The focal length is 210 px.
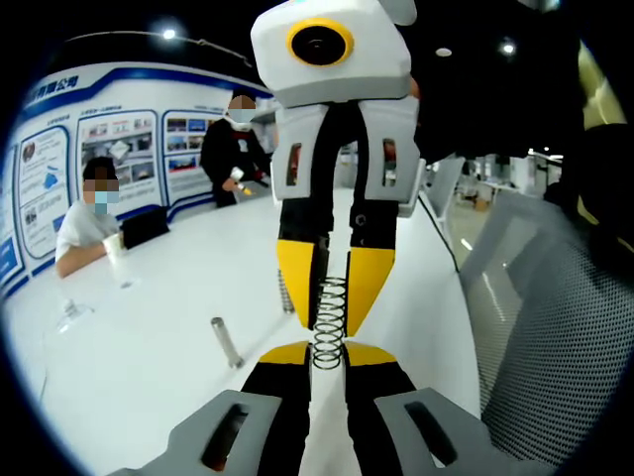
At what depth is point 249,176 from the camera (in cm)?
143.6

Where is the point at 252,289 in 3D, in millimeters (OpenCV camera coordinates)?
(-110, 71, 310)

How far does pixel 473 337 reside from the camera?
0.573 feet

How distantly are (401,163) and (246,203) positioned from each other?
1.316 metres

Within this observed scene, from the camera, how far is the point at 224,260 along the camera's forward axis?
420mm

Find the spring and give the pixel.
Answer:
(329, 315)

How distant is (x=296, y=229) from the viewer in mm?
103

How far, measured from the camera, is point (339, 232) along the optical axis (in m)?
0.556

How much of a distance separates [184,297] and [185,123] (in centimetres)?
242.1

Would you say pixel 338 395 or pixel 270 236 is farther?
pixel 270 236

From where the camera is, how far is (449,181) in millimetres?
863

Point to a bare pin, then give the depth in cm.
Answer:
(226, 342), 15.5 cm

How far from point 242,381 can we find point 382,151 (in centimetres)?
20.9

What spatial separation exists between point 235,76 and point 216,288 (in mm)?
3276

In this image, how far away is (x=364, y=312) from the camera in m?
0.093

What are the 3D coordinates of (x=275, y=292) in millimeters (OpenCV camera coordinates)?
(-68, 71, 300)

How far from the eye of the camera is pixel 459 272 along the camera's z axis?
30.8 cm

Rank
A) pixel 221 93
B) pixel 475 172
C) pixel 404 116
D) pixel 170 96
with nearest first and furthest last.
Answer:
pixel 404 116, pixel 170 96, pixel 221 93, pixel 475 172

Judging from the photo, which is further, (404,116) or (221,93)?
(221,93)
